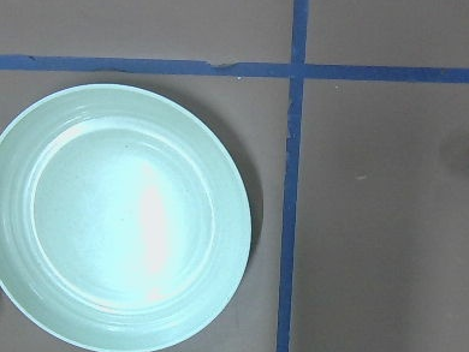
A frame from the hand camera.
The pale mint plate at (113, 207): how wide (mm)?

It's about 195 millimeters across.

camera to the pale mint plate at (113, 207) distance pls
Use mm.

414 millimeters from the camera.

